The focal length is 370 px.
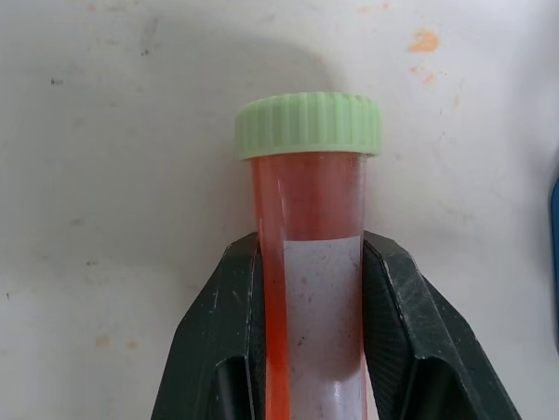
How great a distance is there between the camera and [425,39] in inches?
4.22

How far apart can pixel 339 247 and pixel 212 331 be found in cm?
3.2

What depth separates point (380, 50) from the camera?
0.105m

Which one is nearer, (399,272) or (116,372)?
(399,272)

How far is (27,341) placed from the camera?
0.094 m

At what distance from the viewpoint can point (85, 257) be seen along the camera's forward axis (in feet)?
0.311

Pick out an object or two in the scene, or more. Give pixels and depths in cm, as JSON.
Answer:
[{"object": "red test tube", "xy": [312, 268], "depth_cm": 7.9}]

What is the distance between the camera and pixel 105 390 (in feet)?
0.320

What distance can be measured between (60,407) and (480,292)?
126 mm

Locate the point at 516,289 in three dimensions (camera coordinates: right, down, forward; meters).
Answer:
(0.075, 0.025, 0.116)

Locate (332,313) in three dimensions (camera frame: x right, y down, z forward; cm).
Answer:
(1.2, 2.2, 8.0)

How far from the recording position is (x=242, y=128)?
81 mm

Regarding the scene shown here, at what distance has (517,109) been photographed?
0.370ft

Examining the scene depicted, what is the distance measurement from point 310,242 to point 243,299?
0.063 feet

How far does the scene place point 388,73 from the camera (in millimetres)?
106

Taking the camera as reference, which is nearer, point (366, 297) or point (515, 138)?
point (366, 297)

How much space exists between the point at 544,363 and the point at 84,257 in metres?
0.145
